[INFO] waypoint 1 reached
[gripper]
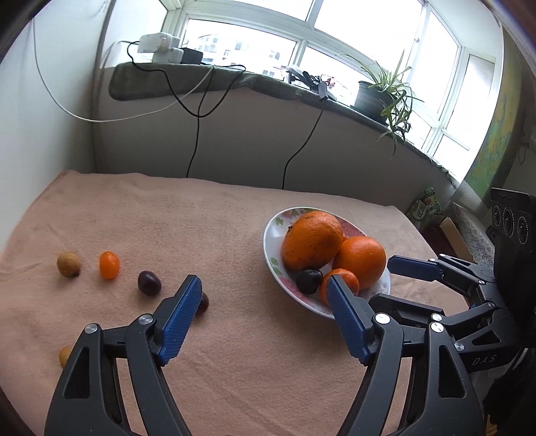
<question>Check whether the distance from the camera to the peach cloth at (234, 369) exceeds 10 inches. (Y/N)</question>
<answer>N</answer>
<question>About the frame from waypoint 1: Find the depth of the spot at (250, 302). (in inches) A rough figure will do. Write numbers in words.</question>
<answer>Eight inches</answer>
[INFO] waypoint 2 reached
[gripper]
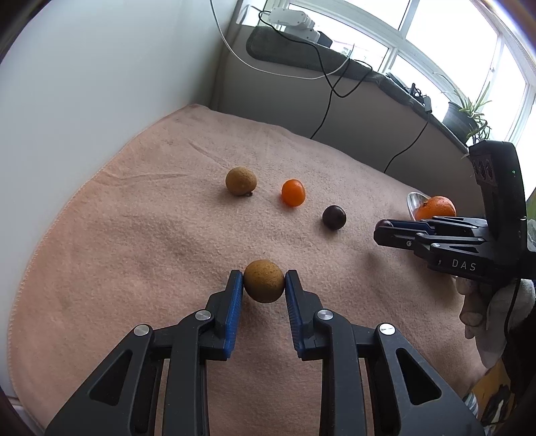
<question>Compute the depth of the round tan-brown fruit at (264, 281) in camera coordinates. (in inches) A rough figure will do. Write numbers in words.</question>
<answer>Four inches</answer>
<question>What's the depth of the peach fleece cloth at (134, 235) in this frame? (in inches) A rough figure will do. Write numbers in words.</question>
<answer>Five inches</answer>
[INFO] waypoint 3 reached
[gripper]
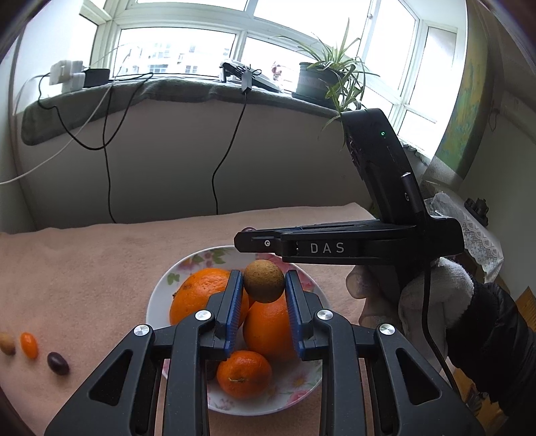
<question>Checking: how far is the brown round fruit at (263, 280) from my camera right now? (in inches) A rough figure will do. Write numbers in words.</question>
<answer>Four inches</answer>
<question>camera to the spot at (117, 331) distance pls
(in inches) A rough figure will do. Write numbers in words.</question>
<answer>Six inches</answer>
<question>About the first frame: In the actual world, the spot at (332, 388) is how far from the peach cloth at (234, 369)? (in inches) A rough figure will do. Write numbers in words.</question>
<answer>Four inches</answer>
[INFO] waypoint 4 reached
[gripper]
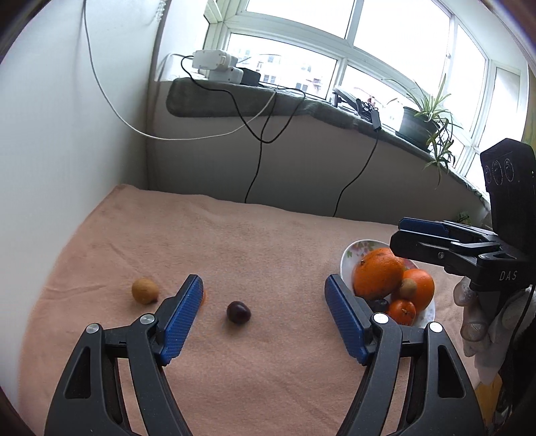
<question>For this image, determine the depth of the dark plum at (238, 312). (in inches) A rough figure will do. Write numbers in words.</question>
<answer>Seven inches</answer>
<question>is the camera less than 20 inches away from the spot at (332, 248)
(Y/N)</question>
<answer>Y</answer>
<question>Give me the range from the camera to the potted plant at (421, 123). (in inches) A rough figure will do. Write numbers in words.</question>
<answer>Seventeen inches</answer>
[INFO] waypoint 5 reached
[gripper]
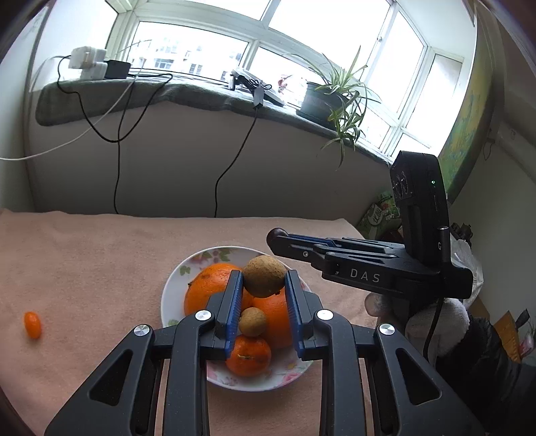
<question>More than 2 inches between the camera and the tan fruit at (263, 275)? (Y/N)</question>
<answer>Y</answer>
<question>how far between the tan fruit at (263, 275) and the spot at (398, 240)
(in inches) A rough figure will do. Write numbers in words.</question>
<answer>Thirty-four inches</answer>
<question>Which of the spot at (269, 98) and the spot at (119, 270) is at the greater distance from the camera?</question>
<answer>The spot at (269, 98)</answer>
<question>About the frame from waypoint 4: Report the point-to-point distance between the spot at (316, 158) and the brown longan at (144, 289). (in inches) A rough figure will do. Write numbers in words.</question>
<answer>Seventeen inches</answer>
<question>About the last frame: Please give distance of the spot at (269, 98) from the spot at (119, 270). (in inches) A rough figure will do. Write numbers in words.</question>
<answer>Twenty-seven inches</answer>
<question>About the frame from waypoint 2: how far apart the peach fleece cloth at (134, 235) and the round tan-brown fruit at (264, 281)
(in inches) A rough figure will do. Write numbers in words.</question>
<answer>Four inches</answer>
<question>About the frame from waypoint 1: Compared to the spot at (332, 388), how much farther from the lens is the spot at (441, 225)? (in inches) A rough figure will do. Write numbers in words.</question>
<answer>Twenty inches</answer>
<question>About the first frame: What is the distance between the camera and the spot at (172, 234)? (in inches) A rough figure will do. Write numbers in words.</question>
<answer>Nine inches</answer>
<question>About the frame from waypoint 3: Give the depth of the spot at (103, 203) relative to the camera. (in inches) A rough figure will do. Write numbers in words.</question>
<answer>Thirteen inches</answer>
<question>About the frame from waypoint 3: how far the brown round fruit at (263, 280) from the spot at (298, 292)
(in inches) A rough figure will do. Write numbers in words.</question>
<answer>One inch</answer>
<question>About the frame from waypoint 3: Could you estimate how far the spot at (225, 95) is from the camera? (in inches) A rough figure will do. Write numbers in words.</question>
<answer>Thirteen inches</answer>
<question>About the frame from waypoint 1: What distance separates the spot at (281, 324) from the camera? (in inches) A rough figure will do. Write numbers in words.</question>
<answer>Seven inches</answer>
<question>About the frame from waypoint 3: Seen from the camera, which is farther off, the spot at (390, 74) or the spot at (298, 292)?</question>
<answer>The spot at (390, 74)</answer>
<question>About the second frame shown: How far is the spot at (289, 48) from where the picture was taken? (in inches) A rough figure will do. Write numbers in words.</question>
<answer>Thirteen inches</answer>
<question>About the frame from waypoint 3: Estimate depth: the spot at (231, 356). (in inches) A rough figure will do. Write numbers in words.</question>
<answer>Five inches</answer>
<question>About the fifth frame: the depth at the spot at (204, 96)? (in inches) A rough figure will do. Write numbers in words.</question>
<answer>Thirteen inches</answer>
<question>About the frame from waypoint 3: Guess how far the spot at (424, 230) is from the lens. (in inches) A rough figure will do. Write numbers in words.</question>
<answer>Four inches</answer>
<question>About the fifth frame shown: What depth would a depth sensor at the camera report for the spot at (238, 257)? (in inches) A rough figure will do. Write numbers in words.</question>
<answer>Ten inches</answer>
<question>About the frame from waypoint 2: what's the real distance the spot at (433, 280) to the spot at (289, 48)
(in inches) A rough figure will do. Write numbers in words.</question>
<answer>Twenty inches</answer>
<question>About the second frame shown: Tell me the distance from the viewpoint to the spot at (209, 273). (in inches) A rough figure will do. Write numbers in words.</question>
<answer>Five inches</answer>
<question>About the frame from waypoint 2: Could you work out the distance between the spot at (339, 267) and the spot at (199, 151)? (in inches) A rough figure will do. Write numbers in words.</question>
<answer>Eight inches</answer>
